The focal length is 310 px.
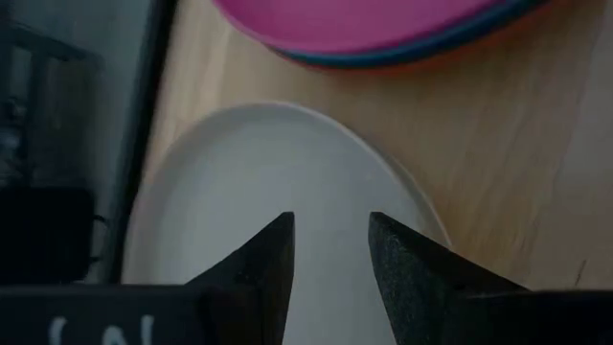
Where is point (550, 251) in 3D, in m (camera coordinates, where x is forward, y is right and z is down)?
(0.119, 0.093, 0.029)

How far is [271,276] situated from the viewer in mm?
68

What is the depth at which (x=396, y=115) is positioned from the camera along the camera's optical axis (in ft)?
0.492

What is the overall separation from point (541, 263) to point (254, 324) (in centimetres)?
12.0

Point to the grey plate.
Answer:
(259, 182)

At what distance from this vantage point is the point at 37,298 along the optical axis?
0.111 feet

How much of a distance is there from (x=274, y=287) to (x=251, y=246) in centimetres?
1.2

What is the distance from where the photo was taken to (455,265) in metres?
0.067

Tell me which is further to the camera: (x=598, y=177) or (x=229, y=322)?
(x=598, y=177)

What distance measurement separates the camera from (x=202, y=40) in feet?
0.819

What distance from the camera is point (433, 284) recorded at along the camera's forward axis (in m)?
0.064

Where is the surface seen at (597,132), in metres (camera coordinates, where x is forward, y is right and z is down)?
(0.113, 0.106, -0.016)

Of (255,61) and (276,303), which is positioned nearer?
(276,303)

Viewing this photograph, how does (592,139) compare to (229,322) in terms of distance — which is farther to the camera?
(592,139)

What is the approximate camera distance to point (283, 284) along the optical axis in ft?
0.265

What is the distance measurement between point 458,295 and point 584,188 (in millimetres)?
97

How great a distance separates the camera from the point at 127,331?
0.115ft
